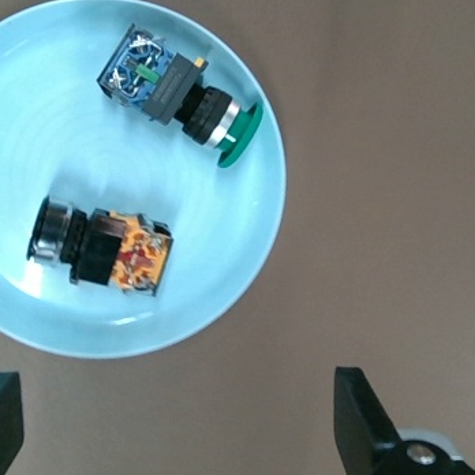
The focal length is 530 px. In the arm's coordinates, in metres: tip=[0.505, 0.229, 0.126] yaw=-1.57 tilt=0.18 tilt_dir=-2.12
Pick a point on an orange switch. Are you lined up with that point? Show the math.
Orange switch: pixel (104, 247)
Going straight down, the gripper lands at: (161, 267)
Offset right in the image ≈ -0.028 m
Offset up in the image ≈ 0.014 m
Image right, in the arm's axes = (cos(yaw), sin(yaw)) = (cos(-1.57), sin(-1.57)) = (0.001, -1.000)
Image up, in the arm's axes = (-sin(yaw), cos(yaw)) = (1.000, 0.001)
Move = offset right · image right + offset up · image up = -0.028 · (0.001, -1.000) + 0.014 · (1.000, 0.001) = (0.014, 0.028) m
Goal = tip + move = (0.505, 0.229) + (0.014, 0.028) = (0.519, 0.257) m
Length of the move = √(0.014² + 0.028²) = 0.031 m
Lined up (within 0.02 m)? 0.031 ≥ 0.02, so no
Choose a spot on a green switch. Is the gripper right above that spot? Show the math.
Green switch: pixel (178, 96)
Going straight down, the gripper lands at: (161, 267)
Offset right in the image ≈ 0.011 m
Offset up in the image ≈ 0.086 m
Image right, in the arm's axes = (cos(yaw), sin(yaw)) = (cos(-1.57), sin(-1.57)) = (0.001, -1.000)
Image up, in the arm's axes = (-sin(yaw), cos(yaw)) = (1.000, 0.001)
Move = offset right · image right + offset up · image up = 0.011 · (0.001, -1.000) + 0.086 · (1.000, 0.001) = (0.086, -0.011) m
Goal = tip + move = (0.505, 0.229) + (0.086, -0.011) = (0.591, 0.218) m
Length of the move = √(0.086² + (-0.011)²) = 0.087 m
Lined up (within 0.02 m)? 0.087 ≥ 0.02, so no
